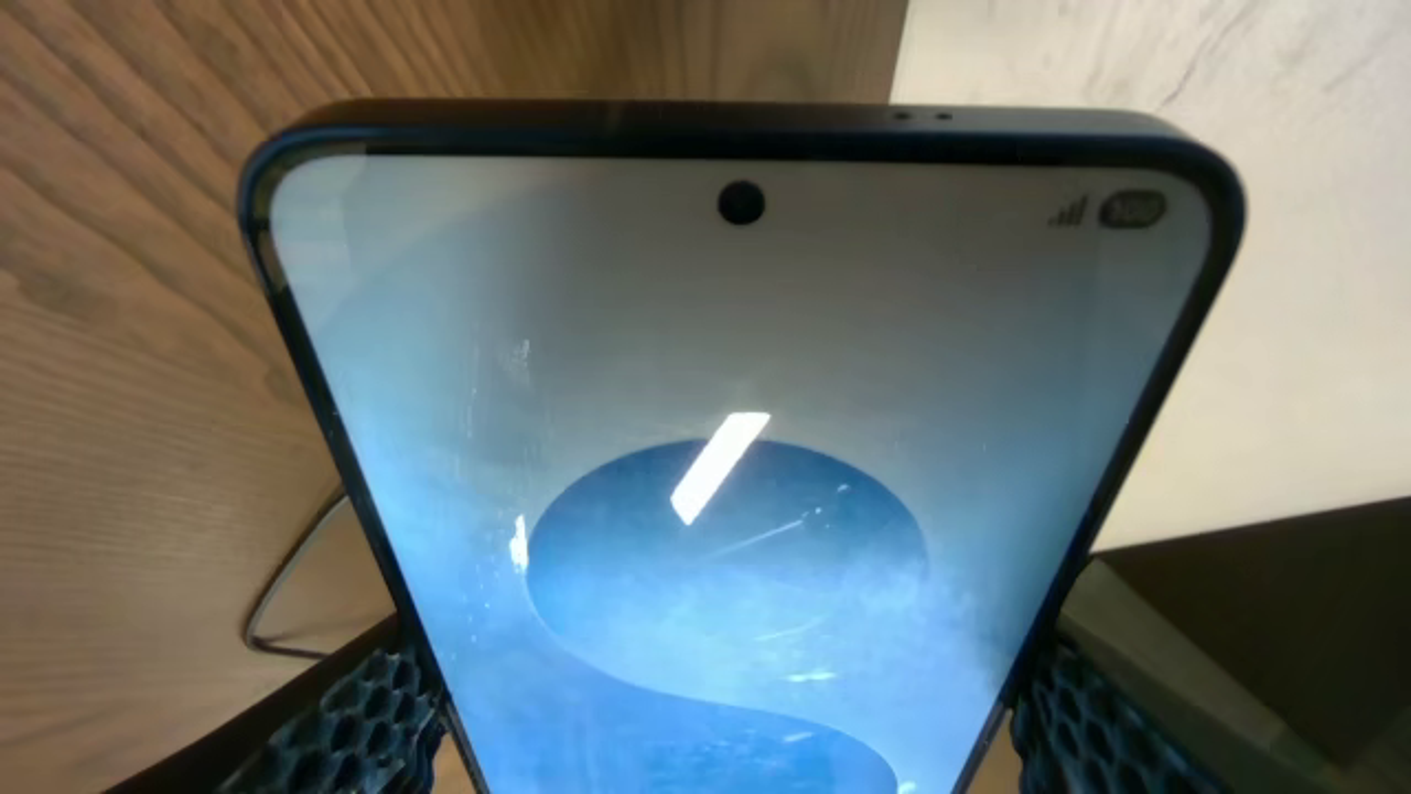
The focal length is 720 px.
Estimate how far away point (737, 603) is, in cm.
7.6
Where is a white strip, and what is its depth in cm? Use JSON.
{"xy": [741, 426], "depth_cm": 6.4}
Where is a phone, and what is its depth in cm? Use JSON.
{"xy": [737, 353], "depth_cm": 6.0}
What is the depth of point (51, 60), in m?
0.14
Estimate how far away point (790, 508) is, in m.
0.07
